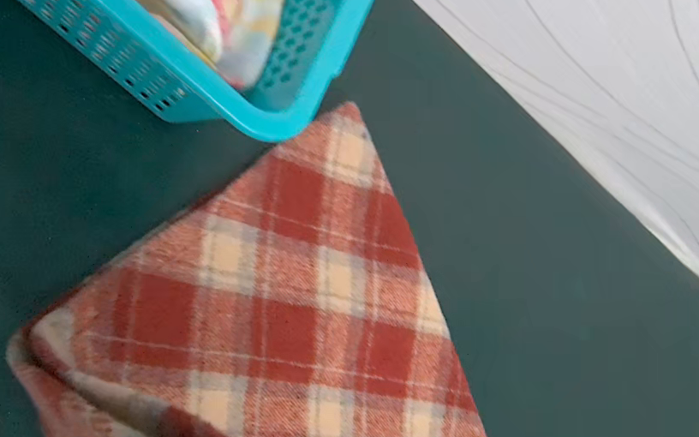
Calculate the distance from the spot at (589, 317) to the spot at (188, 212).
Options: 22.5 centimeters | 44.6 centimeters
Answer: 44.6 centimeters
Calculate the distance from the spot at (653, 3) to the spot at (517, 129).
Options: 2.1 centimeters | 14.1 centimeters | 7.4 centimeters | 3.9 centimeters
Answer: 14.1 centimeters
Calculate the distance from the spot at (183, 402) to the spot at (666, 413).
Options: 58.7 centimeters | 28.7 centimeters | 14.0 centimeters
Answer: 58.7 centimeters
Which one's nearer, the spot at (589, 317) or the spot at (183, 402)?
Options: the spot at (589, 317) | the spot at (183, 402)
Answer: the spot at (183, 402)
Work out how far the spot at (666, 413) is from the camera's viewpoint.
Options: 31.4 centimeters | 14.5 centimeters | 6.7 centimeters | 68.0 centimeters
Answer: 68.0 centimeters
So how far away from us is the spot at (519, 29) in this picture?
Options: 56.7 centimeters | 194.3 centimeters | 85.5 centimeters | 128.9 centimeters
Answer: 56.7 centimeters
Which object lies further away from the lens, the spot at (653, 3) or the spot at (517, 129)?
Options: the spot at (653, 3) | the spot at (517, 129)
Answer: the spot at (517, 129)
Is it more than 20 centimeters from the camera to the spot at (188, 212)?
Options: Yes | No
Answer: Yes
